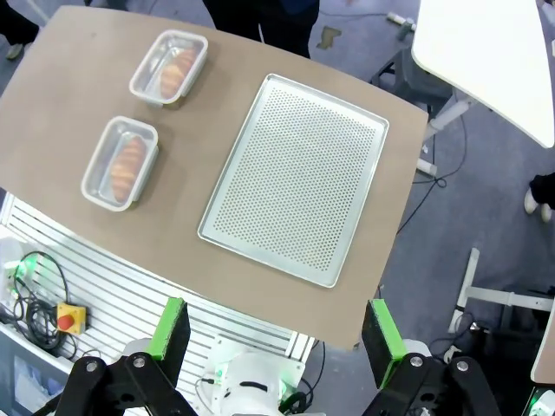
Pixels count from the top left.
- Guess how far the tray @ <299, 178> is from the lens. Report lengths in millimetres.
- about 669 millimetres
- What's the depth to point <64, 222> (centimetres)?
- about 62.3 centimetres
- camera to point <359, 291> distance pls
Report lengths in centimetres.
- about 65.0 centimetres
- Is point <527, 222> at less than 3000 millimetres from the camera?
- yes
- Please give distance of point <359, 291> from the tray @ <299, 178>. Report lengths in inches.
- about 10.9 inches
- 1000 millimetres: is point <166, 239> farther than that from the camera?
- no
